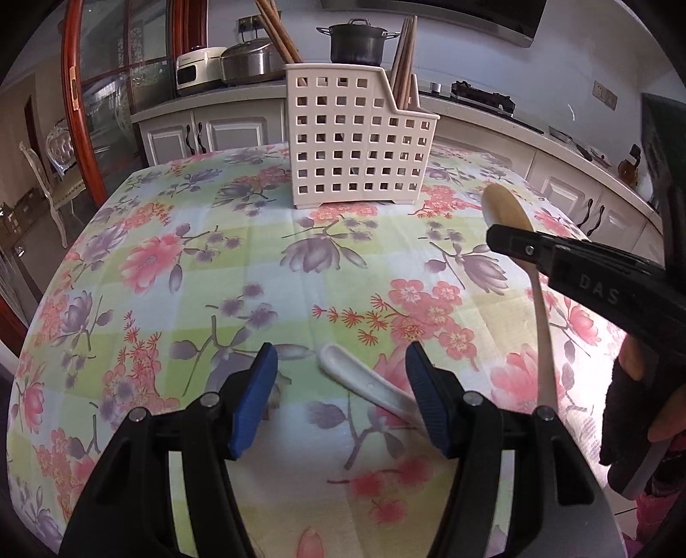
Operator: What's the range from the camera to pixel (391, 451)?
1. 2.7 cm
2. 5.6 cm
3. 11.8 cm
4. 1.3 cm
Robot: 3
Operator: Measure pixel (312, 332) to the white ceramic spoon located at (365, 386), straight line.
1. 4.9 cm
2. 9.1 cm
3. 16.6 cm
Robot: 1
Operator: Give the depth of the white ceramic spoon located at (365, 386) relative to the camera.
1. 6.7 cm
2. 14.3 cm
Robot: 2
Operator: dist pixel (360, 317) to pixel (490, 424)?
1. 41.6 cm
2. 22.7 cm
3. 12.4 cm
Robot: 3
